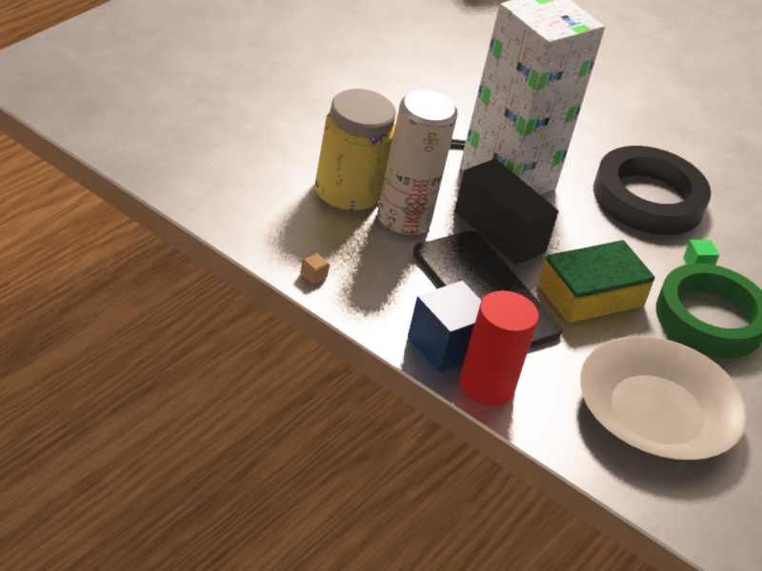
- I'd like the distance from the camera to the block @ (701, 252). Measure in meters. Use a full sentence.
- The block @ (701, 252) sits 1.47 m from the camera.
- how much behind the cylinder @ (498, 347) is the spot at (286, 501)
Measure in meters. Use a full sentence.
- With the cylinder @ (498, 347) set to zero depth, the spot at (286, 501) sits at 0.79 m.
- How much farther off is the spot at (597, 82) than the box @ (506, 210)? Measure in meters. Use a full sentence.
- From the viewpoint, the spot at (597, 82) is farther than the box @ (506, 210) by approximately 0.28 m.
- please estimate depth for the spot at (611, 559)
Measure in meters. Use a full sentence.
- The depth of the spot at (611, 559) is 2.06 m.
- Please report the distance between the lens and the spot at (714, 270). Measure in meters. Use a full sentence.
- From the viewpoint of this photo, the spot at (714, 270) is 1.45 m away.
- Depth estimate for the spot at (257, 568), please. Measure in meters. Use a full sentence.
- In this image, the depth of the spot at (257, 568) is roughly 1.95 m.
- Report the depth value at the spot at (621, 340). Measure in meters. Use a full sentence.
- In this image, the depth of the spot at (621, 340) is roughly 1.35 m.
